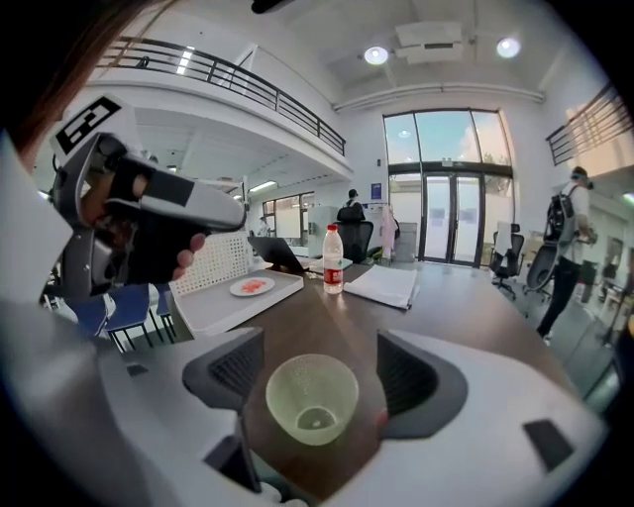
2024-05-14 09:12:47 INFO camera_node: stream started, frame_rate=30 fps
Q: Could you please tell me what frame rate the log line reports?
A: The log line reports a frame rate of 30 fps.
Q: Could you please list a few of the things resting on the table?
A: Cup, bottle, papers, tray, plate, laptop
Q: Can you tell me whether the surface at (454,304) or the surface at (327,222) is closer to the camera? Answer in a sentence.
A: In this photo, of the surface at (454,304) and the surface at (327,222), the one closer to the camera is the surface at (454,304).
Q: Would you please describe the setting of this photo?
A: It is a bright indoor workspace with high ceilings, a railed upper level and large glass doors.
Q: Which lies at a shorter distance from the camera: the surface at (406,225) or the point located at (333,277)? Answer in a sentence.
A: Of the surface at (406,225) and the point located at (333,277), nearest the camera position is the point located at (333,277).
Q: Are the camera and the surface at (264,136) more than 2.8 meters apart? Reply YES or NO.
A: NO.
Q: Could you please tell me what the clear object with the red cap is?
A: A plastic bottle
Q: camera to the surface at (324,263) distance pls
Measure in metres. Answer in a sentence.
A: The z-distance from the camera to the surface at (324,263) is 0.47 meters.
